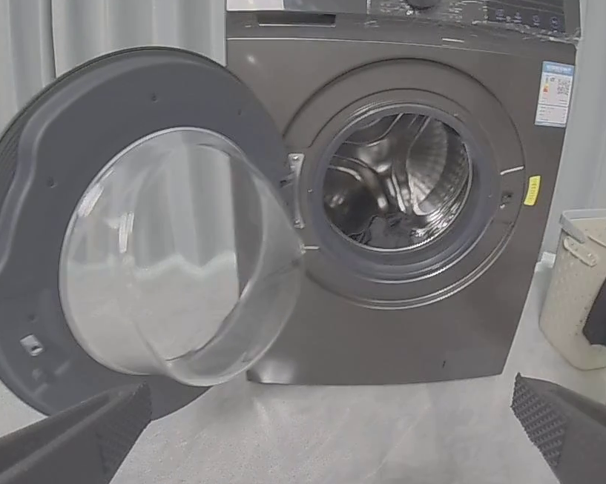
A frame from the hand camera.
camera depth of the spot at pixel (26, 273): 29.8 cm
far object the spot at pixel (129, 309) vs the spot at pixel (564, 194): the spot at pixel (564, 194)
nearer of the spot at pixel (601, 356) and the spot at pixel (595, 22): the spot at pixel (601, 356)
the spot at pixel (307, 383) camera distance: 84.7 cm
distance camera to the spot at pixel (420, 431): 74.9 cm
